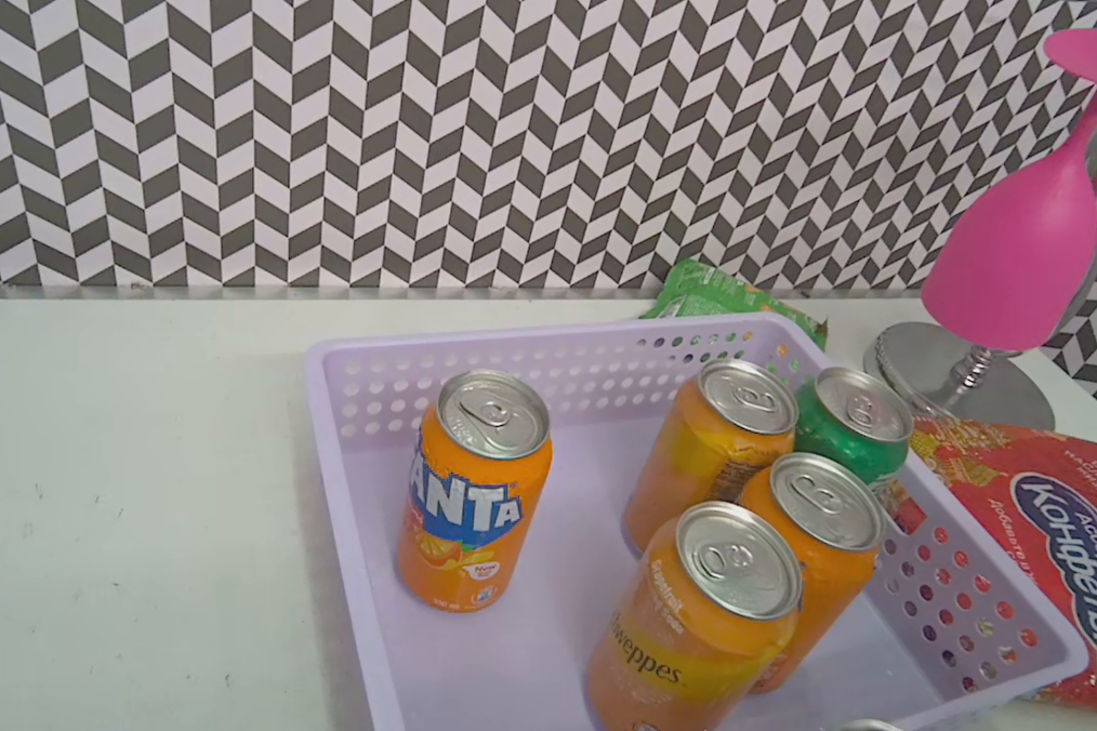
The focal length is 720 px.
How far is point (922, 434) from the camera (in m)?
0.524
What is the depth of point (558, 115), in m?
0.548
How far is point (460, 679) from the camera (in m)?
0.368
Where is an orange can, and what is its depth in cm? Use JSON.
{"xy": [731, 416], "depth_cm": 37.6}
